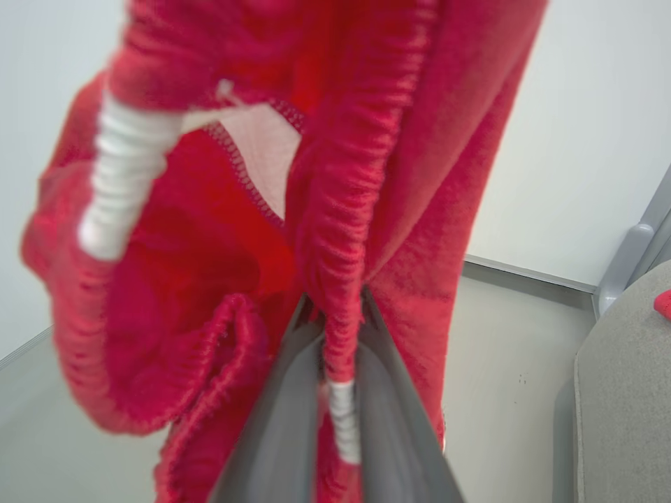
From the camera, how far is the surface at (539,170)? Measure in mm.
658 mm
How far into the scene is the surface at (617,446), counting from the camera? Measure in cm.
33.4 cm
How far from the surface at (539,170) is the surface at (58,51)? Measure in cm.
85.3 cm
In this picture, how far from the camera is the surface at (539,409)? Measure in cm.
57.7 cm
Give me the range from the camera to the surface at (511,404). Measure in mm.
585 mm
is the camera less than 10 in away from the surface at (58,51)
no
